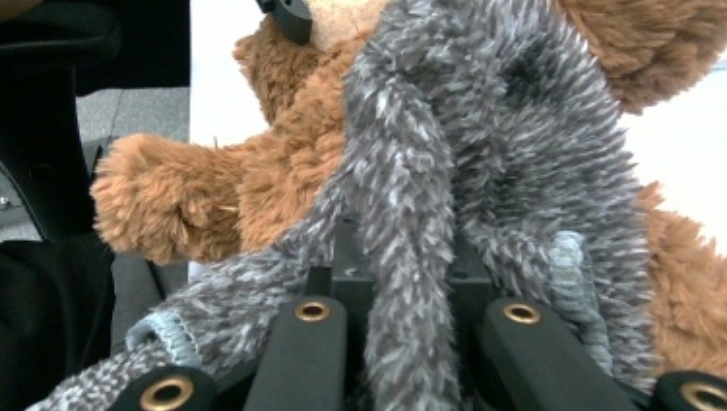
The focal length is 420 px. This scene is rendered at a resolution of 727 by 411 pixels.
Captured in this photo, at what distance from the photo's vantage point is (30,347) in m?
0.234

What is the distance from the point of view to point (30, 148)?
39.1cm

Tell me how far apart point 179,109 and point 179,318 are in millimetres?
1568

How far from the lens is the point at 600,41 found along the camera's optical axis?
125 millimetres

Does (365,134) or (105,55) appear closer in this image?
(365,134)

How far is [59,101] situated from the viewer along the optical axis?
1.246 feet

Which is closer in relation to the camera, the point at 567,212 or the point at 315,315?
the point at 315,315

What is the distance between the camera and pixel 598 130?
10.5cm

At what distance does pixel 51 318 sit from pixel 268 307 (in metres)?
0.255

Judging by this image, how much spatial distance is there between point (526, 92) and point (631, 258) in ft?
0.155

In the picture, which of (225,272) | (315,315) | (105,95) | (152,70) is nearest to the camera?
(315,315)

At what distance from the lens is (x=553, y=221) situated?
4.04 inches

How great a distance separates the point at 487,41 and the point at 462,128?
0.066 ft

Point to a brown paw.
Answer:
(161,208)

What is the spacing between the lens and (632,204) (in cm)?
10.6

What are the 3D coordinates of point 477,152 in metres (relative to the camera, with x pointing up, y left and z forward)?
(0.012, -0.025, 0.095)

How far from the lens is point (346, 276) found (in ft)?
0.260

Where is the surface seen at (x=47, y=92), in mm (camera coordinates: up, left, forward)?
(101, 282, 365)
